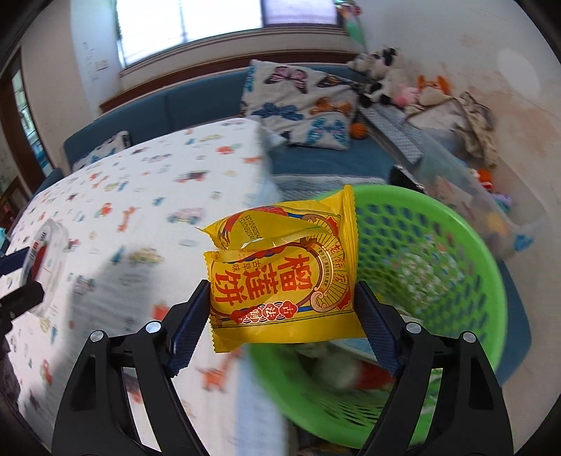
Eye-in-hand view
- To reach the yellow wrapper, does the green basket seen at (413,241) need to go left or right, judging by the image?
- left
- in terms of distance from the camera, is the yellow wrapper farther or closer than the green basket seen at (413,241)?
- closer
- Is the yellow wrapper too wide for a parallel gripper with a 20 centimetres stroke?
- no
